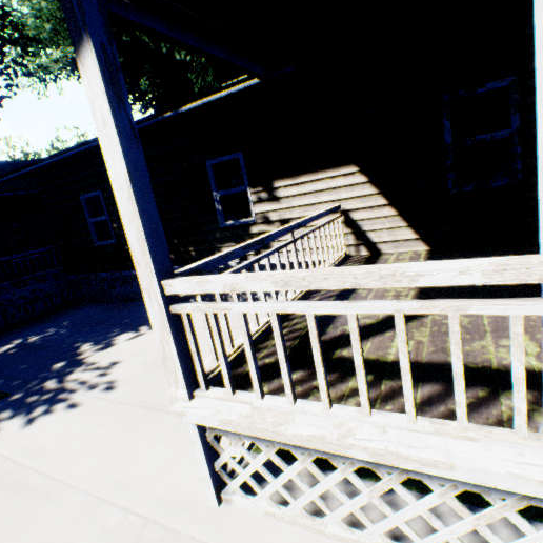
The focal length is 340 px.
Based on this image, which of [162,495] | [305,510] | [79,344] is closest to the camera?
[305,510]

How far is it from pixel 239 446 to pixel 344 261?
4463 mm

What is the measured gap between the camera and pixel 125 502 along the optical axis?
3.25m

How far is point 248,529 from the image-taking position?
2749mm

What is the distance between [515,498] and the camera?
1.84 metres

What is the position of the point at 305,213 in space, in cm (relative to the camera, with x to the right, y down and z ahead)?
(73, -126, 715)

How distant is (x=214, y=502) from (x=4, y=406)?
4667 mm

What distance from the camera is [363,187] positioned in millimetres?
6453

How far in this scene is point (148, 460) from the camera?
3739 mm

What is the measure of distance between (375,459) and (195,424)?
4.94 ft

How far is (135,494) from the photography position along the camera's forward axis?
3327 millimetres

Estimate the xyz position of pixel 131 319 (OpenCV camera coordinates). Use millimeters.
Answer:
(-3744, 1263, 9033)

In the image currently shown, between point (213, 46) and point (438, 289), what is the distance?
4152mm

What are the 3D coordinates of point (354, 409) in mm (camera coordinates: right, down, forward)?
(534, 891, 2194)

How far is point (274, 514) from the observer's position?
278 centimetres

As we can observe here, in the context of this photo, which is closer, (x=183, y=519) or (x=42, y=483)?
(x=183, y=519)

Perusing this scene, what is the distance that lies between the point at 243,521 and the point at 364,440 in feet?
5.14

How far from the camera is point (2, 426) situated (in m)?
5.01

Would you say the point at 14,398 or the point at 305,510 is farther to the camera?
the point at 14,398

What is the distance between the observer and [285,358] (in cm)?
229

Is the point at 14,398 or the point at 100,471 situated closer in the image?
the point at 100,471

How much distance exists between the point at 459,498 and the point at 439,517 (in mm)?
247

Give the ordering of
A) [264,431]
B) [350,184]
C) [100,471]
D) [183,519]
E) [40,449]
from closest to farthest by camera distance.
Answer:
[264,431]
[183,519]
[100,471]
[40,449]
[350,184]
